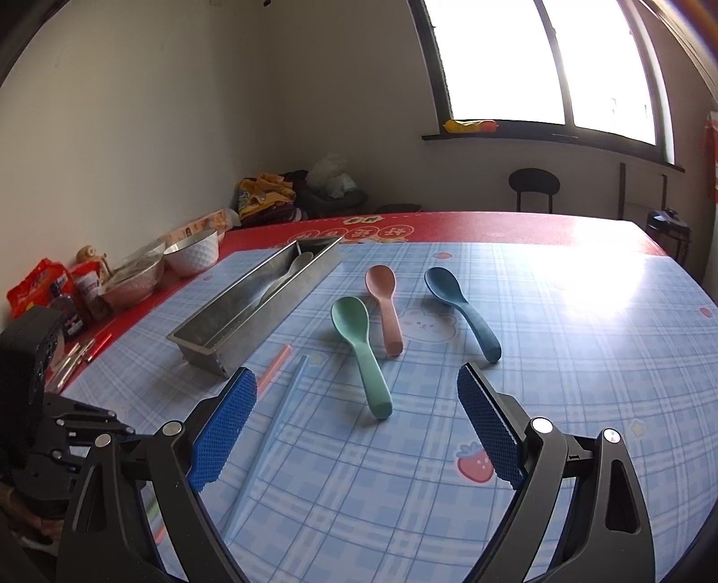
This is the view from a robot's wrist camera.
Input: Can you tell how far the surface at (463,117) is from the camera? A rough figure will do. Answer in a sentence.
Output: The surface at (463,117) sits 109 centimeters from the camera.
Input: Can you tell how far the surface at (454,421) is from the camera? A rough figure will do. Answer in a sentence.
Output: The surface at (454,421) sits 17 centimeters from the camera.
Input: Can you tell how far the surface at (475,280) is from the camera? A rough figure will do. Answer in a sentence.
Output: The surface at (475,280) sits 32 centimeters from the camera.
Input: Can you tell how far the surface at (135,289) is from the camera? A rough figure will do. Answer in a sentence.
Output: The surface at (135,289) sits 46 centimeters from the camera.
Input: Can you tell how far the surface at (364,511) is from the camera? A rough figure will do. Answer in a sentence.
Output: The surface at (364,511) sits 12 centimeters from the camera.
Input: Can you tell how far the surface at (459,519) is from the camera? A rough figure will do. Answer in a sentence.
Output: The surface at (459,519) sits 11 centimeters from the camera.
